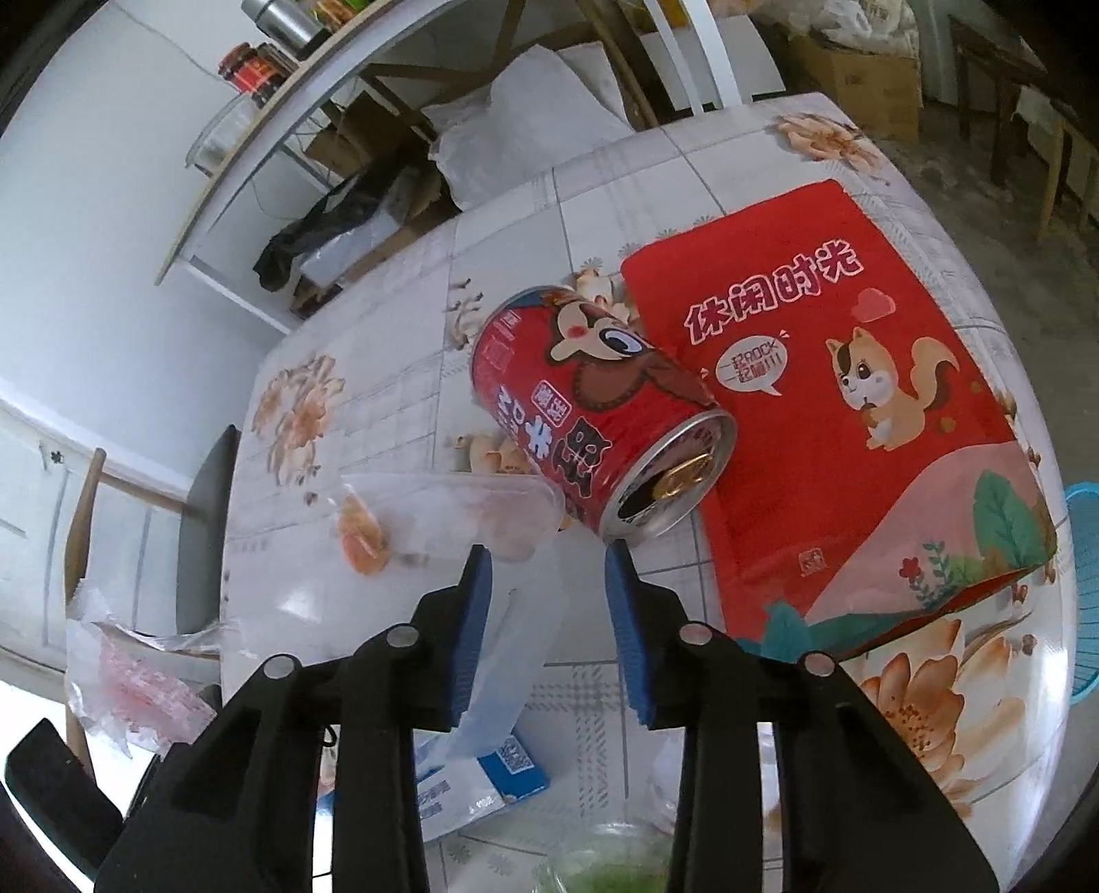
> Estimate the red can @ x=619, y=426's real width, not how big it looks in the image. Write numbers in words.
five centimetres
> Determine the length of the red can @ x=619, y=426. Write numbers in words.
ten centimetres
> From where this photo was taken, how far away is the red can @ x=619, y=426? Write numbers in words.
eleven centimetres
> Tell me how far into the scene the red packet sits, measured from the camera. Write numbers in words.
twelve centimetres
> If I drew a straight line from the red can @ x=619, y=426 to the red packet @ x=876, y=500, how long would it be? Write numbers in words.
ten centimetres
